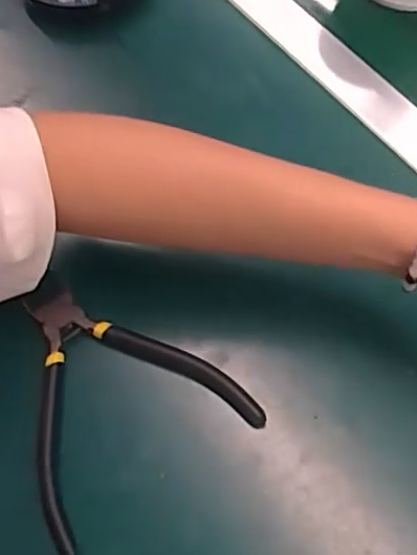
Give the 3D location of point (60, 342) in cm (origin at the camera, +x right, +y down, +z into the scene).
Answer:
(-8.1, 3.6, 35.2)

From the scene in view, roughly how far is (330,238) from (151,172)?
9.0 cm

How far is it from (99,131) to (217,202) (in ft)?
0.216

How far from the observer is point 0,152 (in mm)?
285

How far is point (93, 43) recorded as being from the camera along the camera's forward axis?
0.473m

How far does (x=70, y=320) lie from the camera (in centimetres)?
35.8

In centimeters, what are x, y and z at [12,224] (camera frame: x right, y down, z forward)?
(-8.9, -2.4, 29.3)

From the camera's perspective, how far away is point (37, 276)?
322mm

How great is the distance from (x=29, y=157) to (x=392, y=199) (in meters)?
0.163

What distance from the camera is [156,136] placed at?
29.6 centimetres

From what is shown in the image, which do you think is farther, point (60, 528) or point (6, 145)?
point (60, 528)

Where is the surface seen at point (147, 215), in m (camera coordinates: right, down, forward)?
(-0.030, -0.031, 0.312)

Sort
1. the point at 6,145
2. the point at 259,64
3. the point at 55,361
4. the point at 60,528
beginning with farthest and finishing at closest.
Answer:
the point at 259,64 → the point at 55,361 → the point at 60,528 → the point at 6,145

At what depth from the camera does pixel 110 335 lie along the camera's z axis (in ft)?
1.167

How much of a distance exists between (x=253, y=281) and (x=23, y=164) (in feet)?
0.505

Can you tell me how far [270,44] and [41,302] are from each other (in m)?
0.251

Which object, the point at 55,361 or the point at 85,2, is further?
the point at 85,2

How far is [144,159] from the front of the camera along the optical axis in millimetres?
296

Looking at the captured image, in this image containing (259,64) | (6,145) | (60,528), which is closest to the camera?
(6,145)

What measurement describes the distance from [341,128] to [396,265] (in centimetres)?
19.9

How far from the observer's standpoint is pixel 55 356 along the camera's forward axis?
349 millimetres

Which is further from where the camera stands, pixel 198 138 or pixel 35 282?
pixel 35 282

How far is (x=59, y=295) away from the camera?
36.5 centimetres
